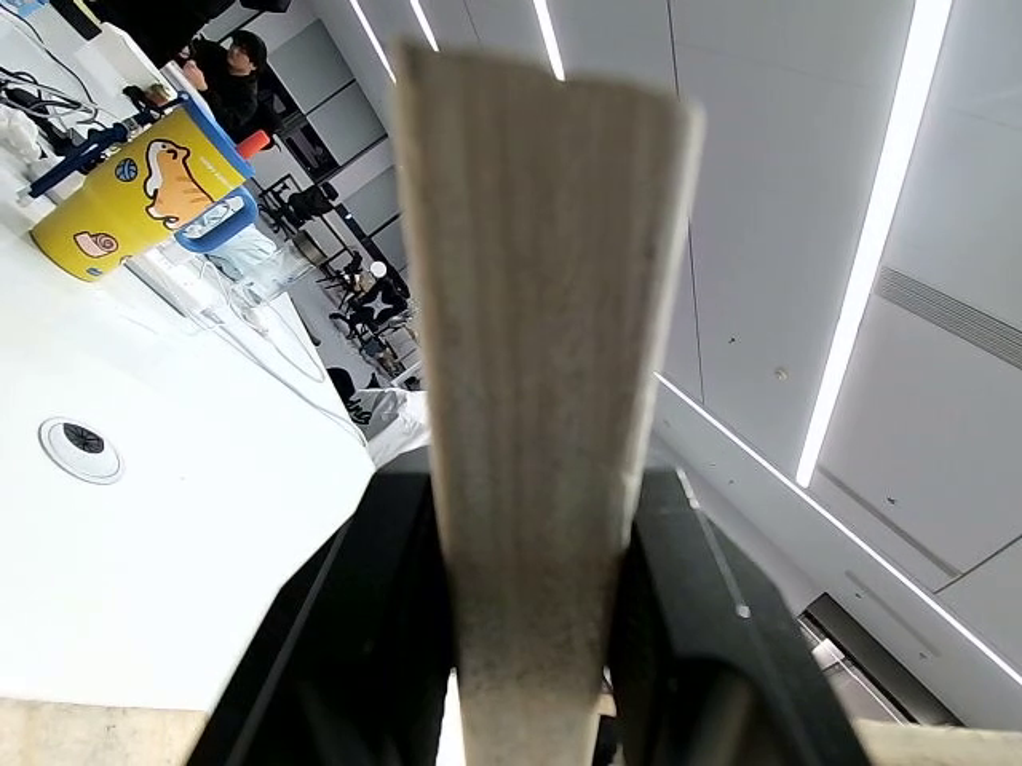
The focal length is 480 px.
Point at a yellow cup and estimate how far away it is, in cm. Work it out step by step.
Location: (179, 166)
Edge pixels: (53, 261), (225, 133)
Apparent span = sqrt((225 - 53)^2 + (261 - 133)^2) = 214 px
Physical span ≈ 21.0 cm
Depth = focal length * physical span / apparent span = 480 * 21.0 / 214 = 47.1 cm
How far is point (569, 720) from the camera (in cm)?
7.9
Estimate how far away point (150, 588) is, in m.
0.316
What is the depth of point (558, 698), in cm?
7.6
